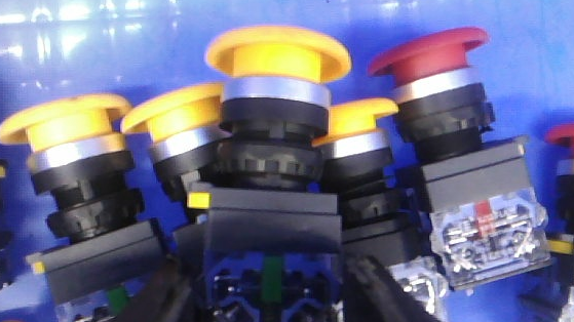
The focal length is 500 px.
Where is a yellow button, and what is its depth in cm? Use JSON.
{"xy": [257, 50], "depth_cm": 12.6}
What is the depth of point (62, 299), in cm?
13.9
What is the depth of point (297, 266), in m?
0.119
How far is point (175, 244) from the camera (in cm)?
14.8
